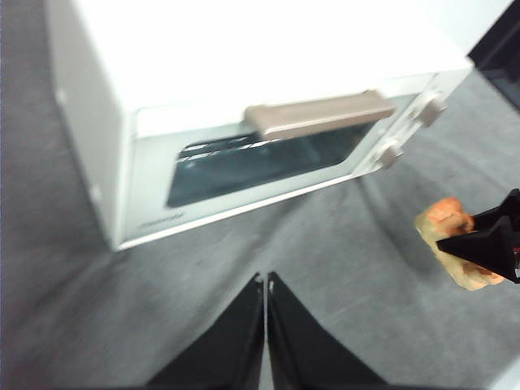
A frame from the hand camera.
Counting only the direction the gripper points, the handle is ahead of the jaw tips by 14.5 centimetres.
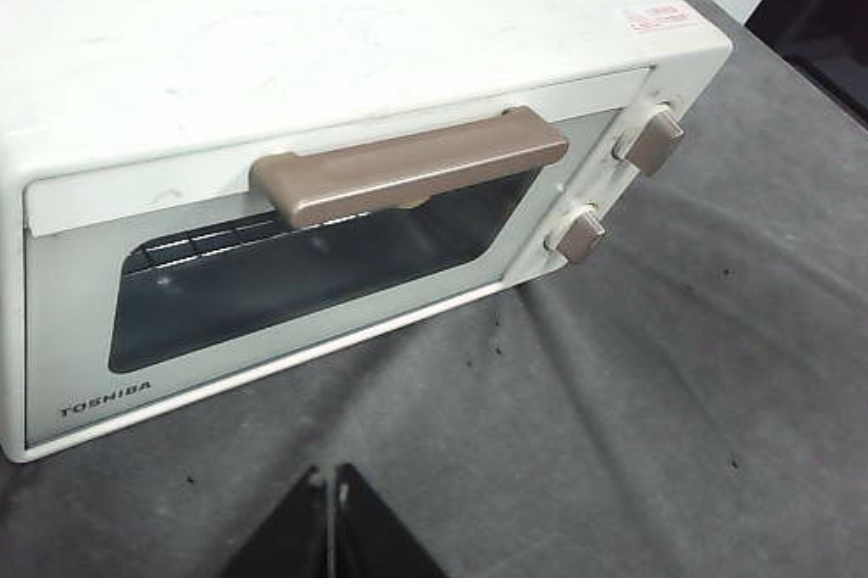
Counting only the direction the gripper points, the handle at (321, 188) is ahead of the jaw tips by 14.4 centimetres.
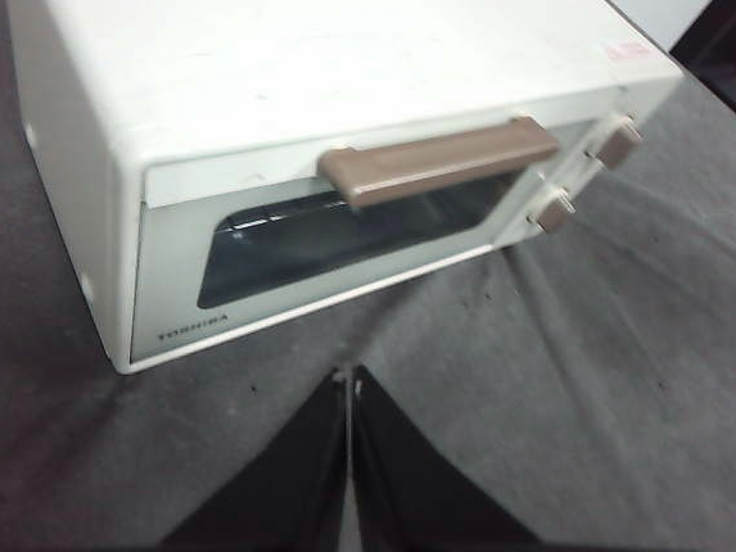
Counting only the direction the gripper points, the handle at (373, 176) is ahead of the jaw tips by 12.5 centimetres.
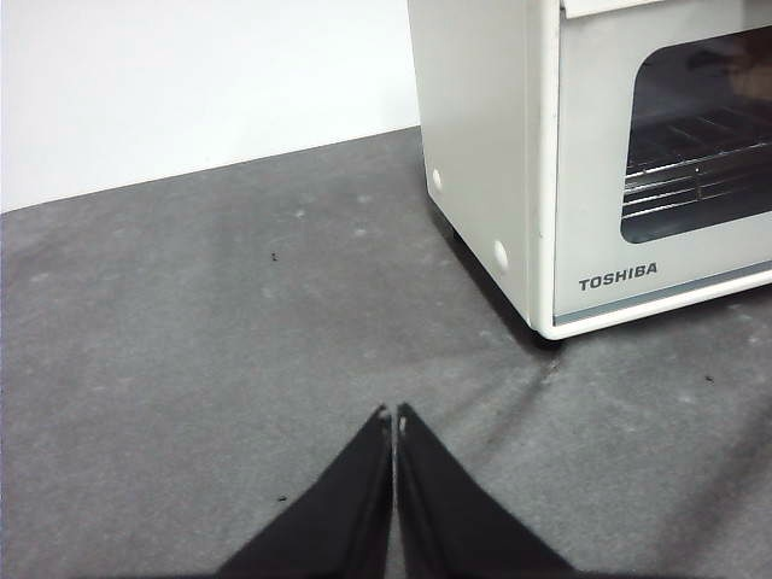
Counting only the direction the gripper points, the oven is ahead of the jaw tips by 12.1 centimetres.
